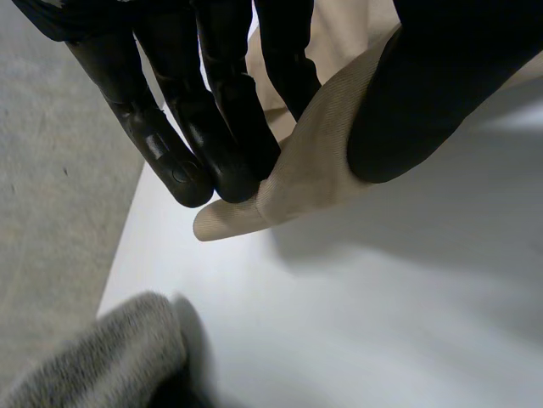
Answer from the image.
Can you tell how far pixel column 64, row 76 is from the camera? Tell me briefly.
Estimated at 17.7 inches.
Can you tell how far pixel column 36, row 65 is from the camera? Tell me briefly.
Estimated at 17.0 inches.
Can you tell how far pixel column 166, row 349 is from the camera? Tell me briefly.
Estimated at 10.2 inches.
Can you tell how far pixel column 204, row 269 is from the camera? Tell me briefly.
Estimated at 12.0 inches.
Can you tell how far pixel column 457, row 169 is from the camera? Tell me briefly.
Estimated at 6.1 inches.
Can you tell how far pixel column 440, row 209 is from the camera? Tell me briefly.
Estimated at 6.2 inches.
